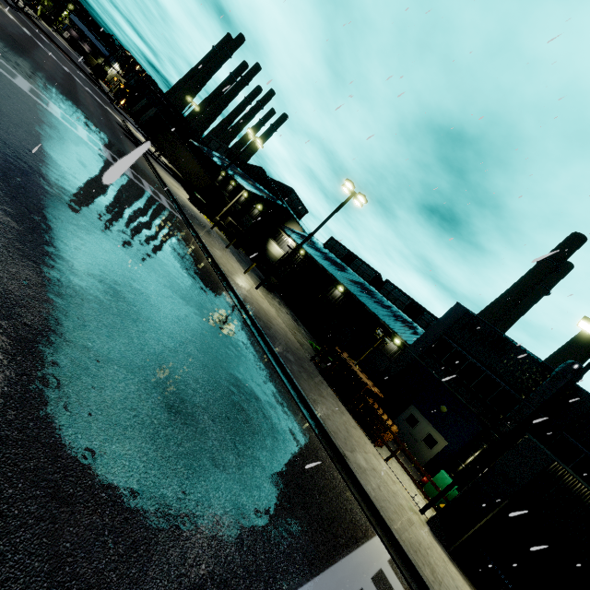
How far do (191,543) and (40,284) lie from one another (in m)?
4.64

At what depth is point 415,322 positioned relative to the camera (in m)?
33.1

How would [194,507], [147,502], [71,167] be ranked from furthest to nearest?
[71,167] → [194,507] → [147,502]

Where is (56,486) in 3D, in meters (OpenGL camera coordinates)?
(-2.43, -1.95, -3.00)

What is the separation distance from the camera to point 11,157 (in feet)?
25.1

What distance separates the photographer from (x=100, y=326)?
5.37 metres

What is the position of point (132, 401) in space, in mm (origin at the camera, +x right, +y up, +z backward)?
(-2557, -1674, -4637)

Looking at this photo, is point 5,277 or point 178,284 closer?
point 5,277

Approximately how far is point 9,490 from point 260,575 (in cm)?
330

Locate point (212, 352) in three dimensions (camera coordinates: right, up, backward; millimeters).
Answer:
(-2318, -1619, -8289)

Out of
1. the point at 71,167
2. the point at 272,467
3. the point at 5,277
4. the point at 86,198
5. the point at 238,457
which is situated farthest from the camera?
the point at 71,167

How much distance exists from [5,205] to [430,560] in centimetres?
1385

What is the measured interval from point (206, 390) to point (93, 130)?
72.1 ft

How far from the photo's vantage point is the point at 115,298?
6.49 metres

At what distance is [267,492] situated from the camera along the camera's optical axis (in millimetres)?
5566

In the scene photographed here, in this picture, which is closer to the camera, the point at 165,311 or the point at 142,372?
the point at 142,372

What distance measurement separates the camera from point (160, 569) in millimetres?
3180

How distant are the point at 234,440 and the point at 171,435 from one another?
5.26 feet

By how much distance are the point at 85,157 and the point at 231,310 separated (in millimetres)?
9479

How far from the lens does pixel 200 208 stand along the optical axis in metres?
31.3

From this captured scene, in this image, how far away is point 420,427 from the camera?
773 inches

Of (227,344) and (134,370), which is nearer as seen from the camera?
(134,370)

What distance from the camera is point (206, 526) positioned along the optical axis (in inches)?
157
